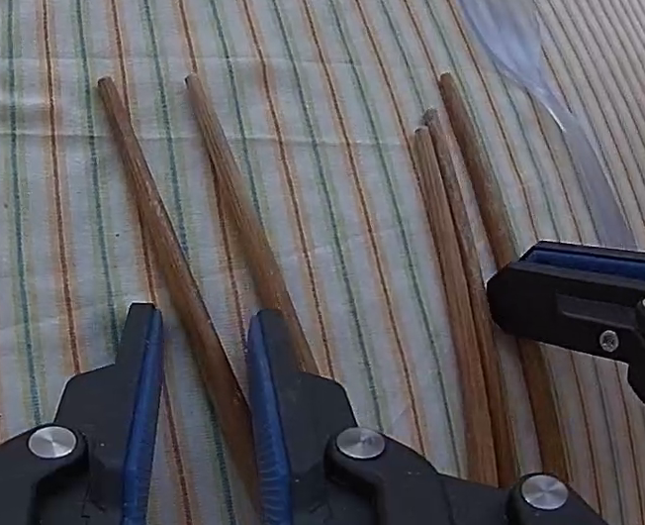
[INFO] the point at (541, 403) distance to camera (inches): 6.1
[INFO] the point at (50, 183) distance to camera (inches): 4.9
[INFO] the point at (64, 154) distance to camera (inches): 5.0
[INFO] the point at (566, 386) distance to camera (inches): 6.4
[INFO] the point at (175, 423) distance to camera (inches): 4.8
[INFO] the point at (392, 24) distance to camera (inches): 7.0
